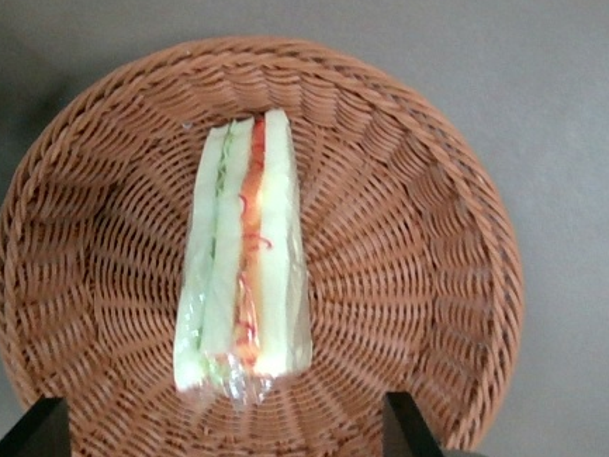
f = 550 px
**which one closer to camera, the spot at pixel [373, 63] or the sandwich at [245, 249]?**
the sandwich at [245, 249]

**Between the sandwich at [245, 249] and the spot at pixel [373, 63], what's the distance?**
144 mm

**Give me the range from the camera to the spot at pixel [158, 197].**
329 mm

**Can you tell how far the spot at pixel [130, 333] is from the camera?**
348 mm

